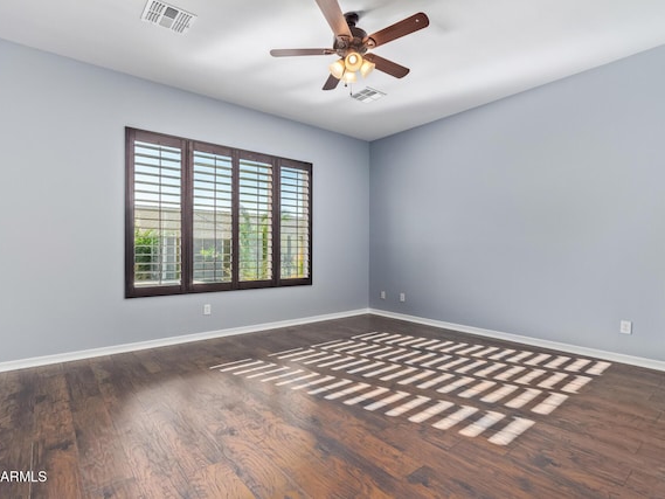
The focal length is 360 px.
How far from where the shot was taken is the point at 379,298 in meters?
5.99

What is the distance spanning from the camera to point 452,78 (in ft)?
12.6

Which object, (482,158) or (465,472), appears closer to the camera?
(465,472)

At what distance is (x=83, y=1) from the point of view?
8.88 ft

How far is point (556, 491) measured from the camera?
160 cm

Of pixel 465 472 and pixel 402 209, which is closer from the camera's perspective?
pixel 465 472

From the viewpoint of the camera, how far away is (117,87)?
3.78 metres

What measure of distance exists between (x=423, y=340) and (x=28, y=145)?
448 cm

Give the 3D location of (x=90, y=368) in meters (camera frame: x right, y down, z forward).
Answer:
(-2.17, 1.07, 3.27)

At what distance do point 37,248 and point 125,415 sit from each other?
6.66 ft

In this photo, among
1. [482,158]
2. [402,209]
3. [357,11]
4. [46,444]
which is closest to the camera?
[46,444]

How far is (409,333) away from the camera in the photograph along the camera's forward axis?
4637 millimetres

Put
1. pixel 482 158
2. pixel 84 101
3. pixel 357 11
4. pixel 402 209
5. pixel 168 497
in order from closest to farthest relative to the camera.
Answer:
pixel 168 497, pixel 357 11, pixel 84 101, pixel 482 158, pixel 402 209

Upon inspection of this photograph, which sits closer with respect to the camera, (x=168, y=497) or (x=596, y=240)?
(x=168, y=497)

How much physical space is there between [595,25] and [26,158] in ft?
16.6

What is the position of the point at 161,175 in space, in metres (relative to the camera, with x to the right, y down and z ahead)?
(-1.90, -0.82, 4.05)

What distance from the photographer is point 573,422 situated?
88.7 inches

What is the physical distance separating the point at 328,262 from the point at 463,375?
2.92 m

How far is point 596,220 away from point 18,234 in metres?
5.52

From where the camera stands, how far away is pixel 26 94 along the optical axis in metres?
3.33

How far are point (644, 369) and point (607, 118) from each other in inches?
95.1

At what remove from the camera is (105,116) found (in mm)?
3718

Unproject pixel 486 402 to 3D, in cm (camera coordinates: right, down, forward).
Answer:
(111, 109, 256)
